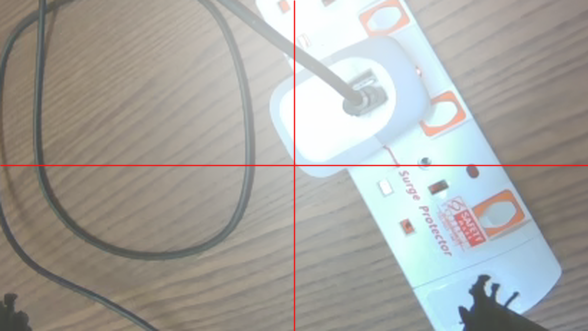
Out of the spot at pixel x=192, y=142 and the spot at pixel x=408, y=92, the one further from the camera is the spot at pixel x=192, y=142.
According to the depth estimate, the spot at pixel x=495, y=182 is 9.1 inches from the camera.
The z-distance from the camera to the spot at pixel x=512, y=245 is 9.1 inches.
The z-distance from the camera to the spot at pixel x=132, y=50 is 11.9 inches.
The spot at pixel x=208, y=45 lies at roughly 11.3 inches from the camera.
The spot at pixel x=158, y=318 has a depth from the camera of 12.4 inches.
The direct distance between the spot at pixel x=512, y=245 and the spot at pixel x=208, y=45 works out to 7.9 inches.
